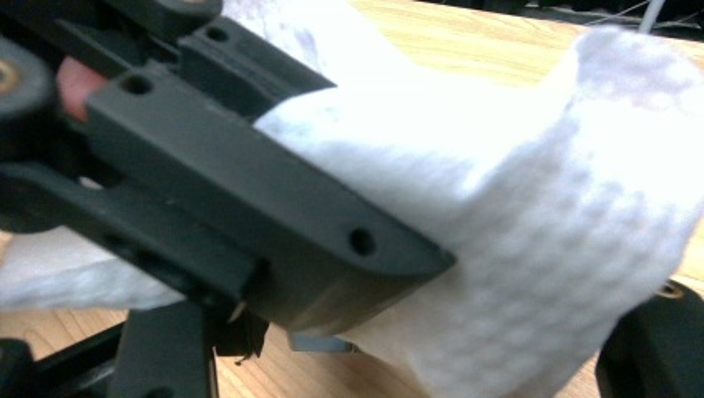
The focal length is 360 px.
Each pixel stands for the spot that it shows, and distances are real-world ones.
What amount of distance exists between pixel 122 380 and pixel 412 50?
35.6cm

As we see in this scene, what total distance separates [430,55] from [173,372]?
343 millimetres

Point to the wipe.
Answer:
[532,206]

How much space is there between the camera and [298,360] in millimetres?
154

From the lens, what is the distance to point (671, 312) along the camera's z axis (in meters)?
0.064

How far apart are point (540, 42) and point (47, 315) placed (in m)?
0.419

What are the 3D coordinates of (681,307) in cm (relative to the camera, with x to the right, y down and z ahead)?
(6.0, 2.0, 6.5)

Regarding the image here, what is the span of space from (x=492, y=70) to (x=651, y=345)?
0.291 meters

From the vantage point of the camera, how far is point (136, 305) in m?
0.064

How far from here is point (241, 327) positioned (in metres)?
0.078

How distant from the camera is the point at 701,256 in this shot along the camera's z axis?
0.547 feet

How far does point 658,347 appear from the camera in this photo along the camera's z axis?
0.058 m

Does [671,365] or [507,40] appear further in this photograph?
[507,40]

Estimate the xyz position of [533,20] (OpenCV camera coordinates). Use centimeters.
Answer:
(18.8, -18.4, 36.6)

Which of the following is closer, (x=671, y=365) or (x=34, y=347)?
(x=671, y=365)

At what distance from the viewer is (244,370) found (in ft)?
0.502

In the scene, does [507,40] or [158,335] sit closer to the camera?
[158,335]

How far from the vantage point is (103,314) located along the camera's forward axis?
17.9 cm
